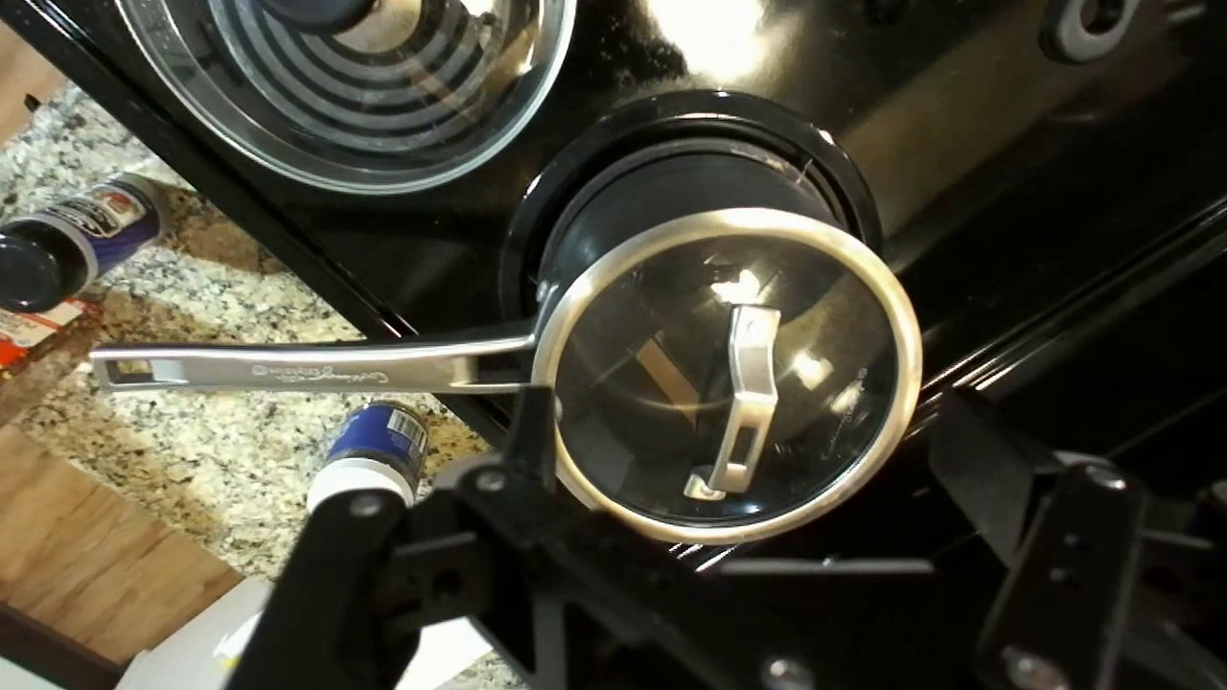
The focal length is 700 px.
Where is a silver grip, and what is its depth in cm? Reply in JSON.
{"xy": [754, 354], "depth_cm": 29.8}
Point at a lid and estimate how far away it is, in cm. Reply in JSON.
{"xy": [713, 374], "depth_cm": 32.0}
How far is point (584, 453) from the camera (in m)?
0.350
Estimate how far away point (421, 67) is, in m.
0.357
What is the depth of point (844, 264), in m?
0.302
